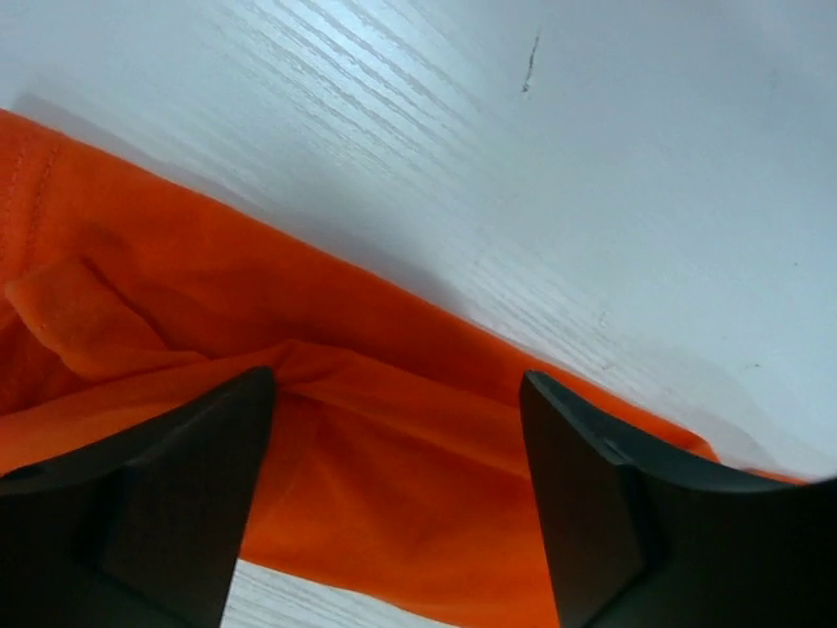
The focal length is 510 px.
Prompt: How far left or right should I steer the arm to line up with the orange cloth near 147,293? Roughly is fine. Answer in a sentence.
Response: To be in line with the orange cloth near 147,293, the fingertips should slide 7 centimeters left.

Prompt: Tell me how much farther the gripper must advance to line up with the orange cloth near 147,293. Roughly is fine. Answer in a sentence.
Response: The gripper's remaining advance to be level with the orange cloth near 147,293 is 2 centimeters.

